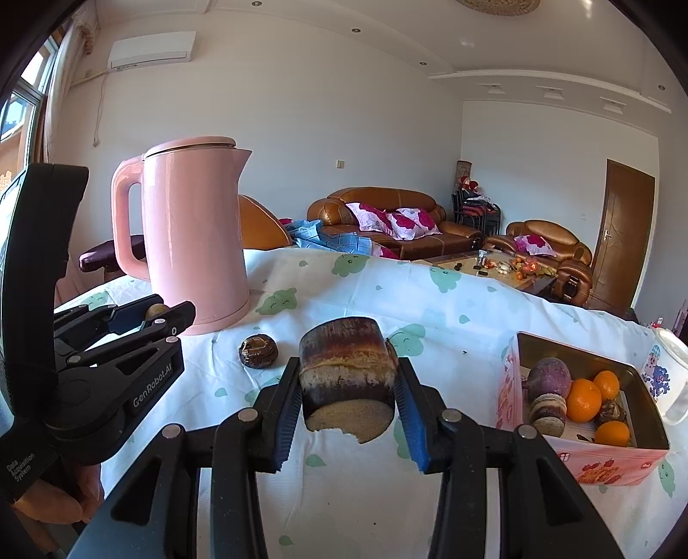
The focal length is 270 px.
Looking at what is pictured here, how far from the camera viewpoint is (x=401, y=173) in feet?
10.763

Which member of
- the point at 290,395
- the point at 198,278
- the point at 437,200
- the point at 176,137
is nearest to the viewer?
the point at 290,395

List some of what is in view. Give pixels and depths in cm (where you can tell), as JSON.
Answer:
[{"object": "pink tin box", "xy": [602, 460]}, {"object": "tall pink kettle", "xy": [194, 232], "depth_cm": 25.2}, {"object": "white mug", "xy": [671, 379]}, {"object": "dark round fruit", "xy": [258, 351], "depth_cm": 24.0}]

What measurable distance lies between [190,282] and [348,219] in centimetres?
232.3

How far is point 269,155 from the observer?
2222mm

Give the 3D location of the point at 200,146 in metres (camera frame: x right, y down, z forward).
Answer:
(-0.156, -0.160, 0.217)

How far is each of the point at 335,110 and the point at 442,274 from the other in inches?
114.34

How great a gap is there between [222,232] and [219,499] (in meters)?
0.290

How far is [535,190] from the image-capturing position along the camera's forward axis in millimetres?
3088

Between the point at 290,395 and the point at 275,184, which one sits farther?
the point at 275,184

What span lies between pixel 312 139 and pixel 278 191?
26.84 inches

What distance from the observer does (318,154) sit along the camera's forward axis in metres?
2.517

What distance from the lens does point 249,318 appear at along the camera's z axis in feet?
1.094

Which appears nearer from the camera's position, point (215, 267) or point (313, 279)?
point (215, 267)

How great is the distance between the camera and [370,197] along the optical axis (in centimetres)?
279.8

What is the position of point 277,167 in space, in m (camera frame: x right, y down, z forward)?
(-0.682, -1.267, 2.313)

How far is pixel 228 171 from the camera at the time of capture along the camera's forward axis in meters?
0.259

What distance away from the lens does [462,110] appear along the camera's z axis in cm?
356.6
